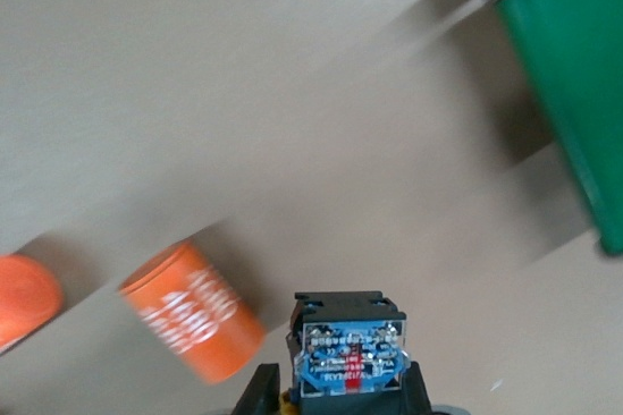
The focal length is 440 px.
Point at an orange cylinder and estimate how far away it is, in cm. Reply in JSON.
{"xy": [177, 291], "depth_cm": 24.4}
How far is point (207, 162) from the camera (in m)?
0.263
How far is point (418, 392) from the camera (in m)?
0.135
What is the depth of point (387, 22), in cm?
25.0
